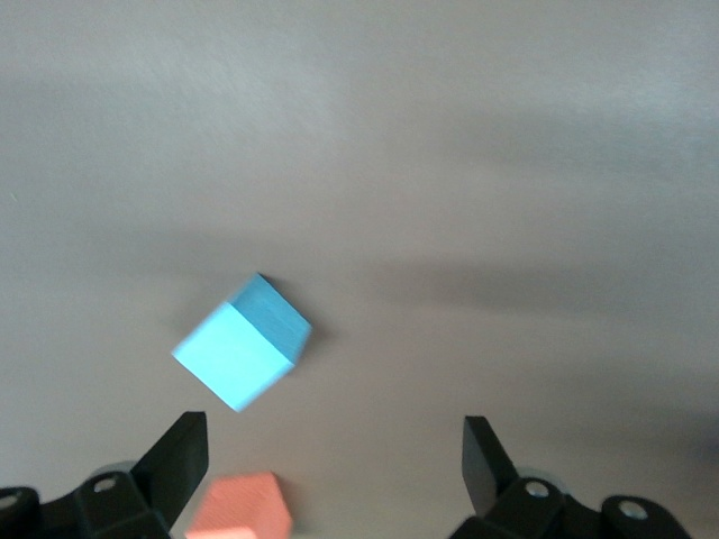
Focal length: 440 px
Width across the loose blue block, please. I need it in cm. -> 8.3 centimeters
